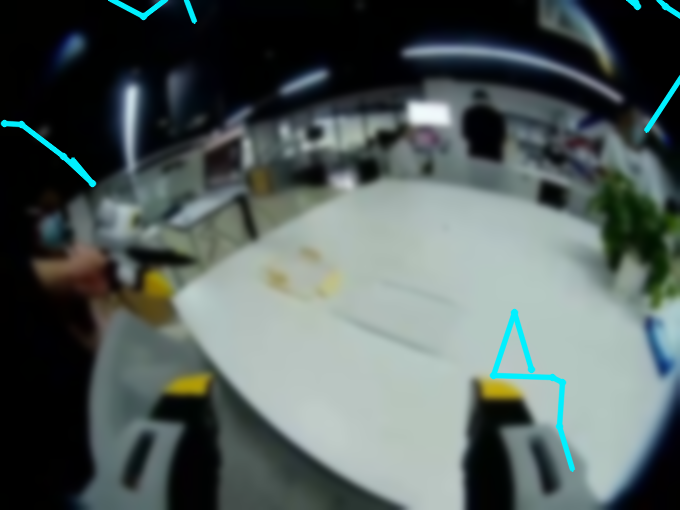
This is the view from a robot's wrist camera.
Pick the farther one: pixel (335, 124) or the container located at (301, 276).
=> pixel (335, 124)
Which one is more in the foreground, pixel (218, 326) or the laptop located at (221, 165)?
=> pixel (218, 326)
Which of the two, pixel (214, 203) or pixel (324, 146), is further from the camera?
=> pixel (324, 146)
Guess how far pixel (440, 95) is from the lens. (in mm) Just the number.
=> 3308
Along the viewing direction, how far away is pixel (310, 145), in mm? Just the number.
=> 4598
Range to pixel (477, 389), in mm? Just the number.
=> 81
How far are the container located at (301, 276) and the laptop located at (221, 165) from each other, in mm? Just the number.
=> 594
